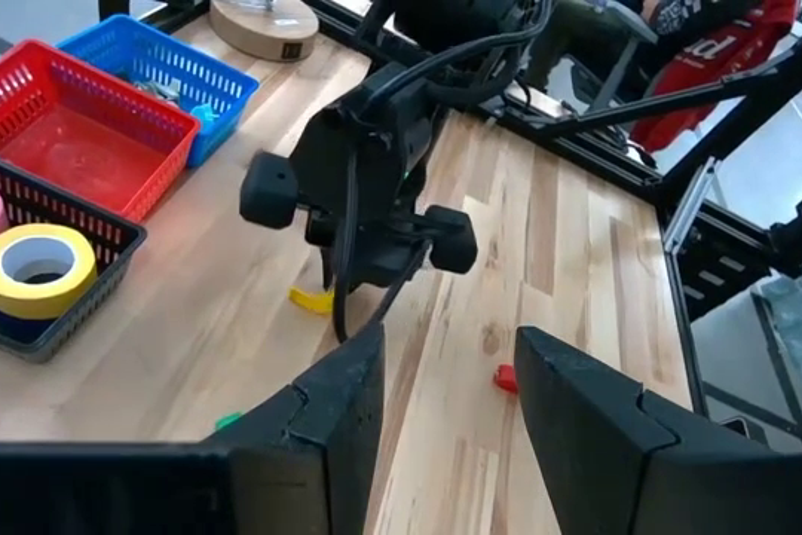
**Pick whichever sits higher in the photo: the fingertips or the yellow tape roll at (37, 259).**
the yellow tape roll at (37, 259)

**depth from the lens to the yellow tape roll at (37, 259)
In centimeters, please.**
31.8 centimetres

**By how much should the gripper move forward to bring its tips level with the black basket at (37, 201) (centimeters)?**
24.1 centimetres

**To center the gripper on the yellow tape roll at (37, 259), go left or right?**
left

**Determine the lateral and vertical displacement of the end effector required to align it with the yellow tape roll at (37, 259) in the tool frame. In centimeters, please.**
left by 25.9 centimetres, down by 4.5 centimetres

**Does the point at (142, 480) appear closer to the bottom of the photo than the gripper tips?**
yes

